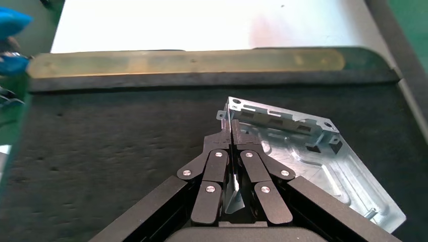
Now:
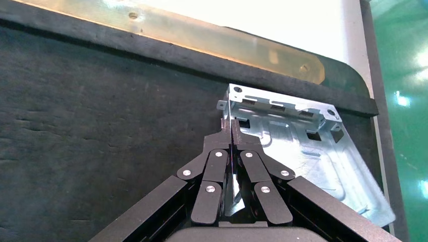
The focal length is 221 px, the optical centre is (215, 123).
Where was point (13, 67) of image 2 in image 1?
[137, 114]
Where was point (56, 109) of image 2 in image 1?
[167, 133]
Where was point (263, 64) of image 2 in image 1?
[292, 67]
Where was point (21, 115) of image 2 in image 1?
[150, 141]
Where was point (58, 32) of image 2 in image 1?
[154, 85]
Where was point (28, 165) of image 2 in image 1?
[163, 170]
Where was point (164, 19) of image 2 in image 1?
[214, 57]
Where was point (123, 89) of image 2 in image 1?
[203, 110]
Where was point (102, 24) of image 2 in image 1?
[177, 72]
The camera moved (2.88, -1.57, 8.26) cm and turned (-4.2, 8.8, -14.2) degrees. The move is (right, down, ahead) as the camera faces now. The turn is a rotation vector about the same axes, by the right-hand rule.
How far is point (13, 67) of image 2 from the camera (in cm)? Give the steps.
In image 1: (137, 114)
Lens distortion: small
With the camera's turn undone = (137, 114) rotated by (4.2, -8.8, 14.2) degrees = (103, 72)
Parallax in x = 103 - 13 = 90 px
Pixels from centre = 103 - 215 = -112 px
Depth = (focal length × move right - pixels from centre × move ahead) / parallax = (221 × 2.88 - (-112) × 8.26) / 90 = (636.48 - (-925.12)) / 90 = 1561.6 / 90 = 17.4 cm
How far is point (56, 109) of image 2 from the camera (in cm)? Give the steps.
In image 1: (167, 133)
Lens distortion: small
With the camera's turn undone = (167, 133) rotated by (4.2, -8.8, 14.2) degrees = (131, 100)
Parallax in x = 131 - 56 = 75 px
Pixels from centre = 131 - 215 = -84 px
Depth = (focal length × move right - pixels from centre × move ahead) / parallax = (221 × 2.88 - (-84) × 8.26) / 75 = (636.48 - (-693.84)) / 75 = 1330.32 / 75 = 17.7 cm
